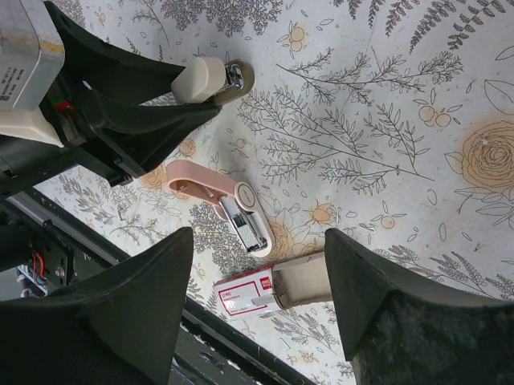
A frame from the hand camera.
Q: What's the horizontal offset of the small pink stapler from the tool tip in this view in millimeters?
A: left 21mm
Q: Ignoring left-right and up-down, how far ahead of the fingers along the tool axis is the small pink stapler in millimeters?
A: 82mm
